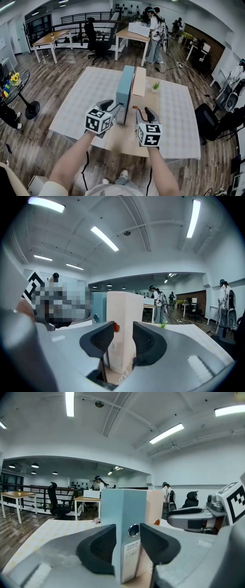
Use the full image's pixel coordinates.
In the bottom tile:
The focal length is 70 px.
* **pixel (179, 521) observed depth:** 0.4 feet
* **pixel (157, 450) observed depth:** 9.3 feet
* **distance from pixel (70, 458) to pixel (133, 465):** 8.6 feet
* **pixel (161, 467) distance from viewpoint:** 9.9 feet
* **pixel (69, 480) depth estimate:** 15.8 feet
* **sensor-to-pixel (70, 458) distance:** 6.8 feet
* **camera-to-pixel (159, 484) distance:** 10.2 feet
